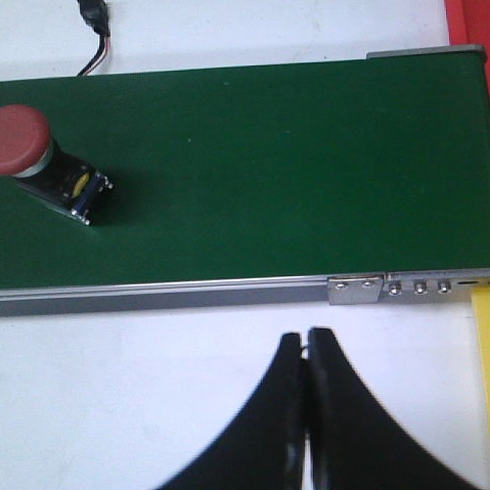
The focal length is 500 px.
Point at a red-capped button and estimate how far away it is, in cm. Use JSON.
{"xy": [15, 132], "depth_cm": 24.1}
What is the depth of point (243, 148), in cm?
32.0
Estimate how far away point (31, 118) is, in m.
0.24
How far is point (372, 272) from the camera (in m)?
0.29
